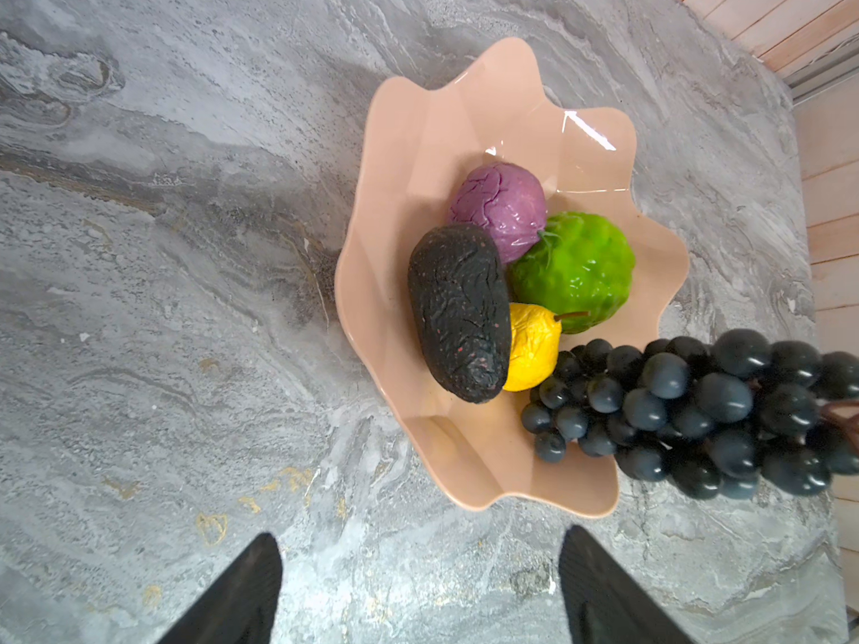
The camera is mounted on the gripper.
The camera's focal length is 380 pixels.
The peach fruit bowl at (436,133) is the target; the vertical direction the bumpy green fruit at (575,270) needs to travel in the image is up.
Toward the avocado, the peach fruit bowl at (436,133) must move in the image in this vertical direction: down.
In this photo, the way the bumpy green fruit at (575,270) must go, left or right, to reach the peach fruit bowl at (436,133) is left.
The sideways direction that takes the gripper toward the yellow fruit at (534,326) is right.
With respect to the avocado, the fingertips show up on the left side of the frame.
